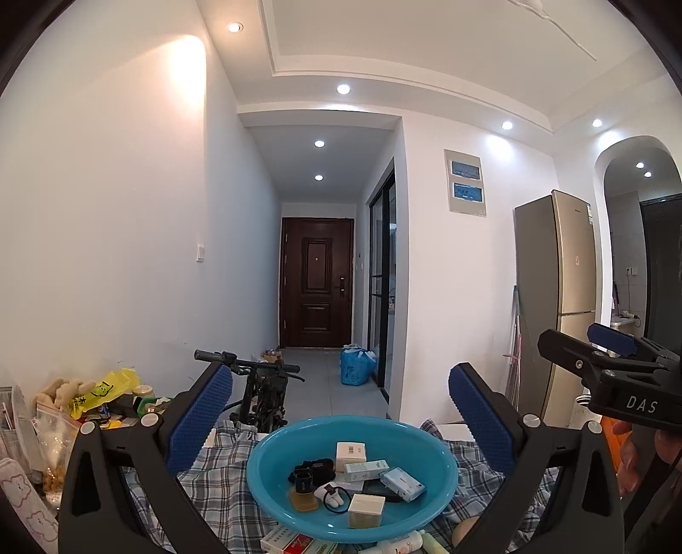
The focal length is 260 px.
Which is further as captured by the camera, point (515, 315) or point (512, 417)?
point (515, 315)

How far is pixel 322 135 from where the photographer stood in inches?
82.10

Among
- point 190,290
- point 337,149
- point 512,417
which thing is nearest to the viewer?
point 512,417

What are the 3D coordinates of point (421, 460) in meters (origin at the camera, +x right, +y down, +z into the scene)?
(0.153, 0.327, 0.402)

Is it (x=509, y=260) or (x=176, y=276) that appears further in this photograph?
(x=509, y=260)

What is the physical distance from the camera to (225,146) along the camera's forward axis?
1.462 m

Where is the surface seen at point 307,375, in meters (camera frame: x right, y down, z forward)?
(-0.404, 1.063, 3.064)

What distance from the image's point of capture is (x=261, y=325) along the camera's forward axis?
2.934 metres

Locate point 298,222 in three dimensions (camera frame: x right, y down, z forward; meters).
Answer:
(-0.712, -1.101, 4.264)

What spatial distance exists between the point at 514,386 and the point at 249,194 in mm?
2731

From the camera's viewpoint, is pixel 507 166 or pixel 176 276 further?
pixel 507 166

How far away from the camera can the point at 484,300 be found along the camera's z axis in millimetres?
1703

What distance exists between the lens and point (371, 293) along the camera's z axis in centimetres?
323.7

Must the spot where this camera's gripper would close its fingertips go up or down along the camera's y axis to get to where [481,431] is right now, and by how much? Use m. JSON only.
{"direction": "down", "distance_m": 0.019}

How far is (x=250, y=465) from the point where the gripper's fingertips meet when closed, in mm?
346

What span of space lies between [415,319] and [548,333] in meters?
1.599

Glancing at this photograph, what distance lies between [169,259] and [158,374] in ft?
1.676

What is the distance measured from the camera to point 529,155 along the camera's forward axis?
172.3 centimetres

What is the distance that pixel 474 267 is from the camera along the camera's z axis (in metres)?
1.691

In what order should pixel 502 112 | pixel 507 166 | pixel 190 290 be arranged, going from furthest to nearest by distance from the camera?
pixel 507 166 → pixel 502 112 → pixel 190 290

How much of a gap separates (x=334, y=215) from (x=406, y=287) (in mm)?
2905

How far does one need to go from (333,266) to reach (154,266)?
138.45 inches

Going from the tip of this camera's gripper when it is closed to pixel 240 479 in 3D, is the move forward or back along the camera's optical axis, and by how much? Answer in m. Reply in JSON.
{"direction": "forward", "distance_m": 0.231}

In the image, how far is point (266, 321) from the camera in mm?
3276

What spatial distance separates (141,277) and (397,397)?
1745 mm

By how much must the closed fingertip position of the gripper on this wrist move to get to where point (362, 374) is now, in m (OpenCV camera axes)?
(0.245, 0.915, 2.645)

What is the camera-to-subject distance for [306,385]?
107.26 inches
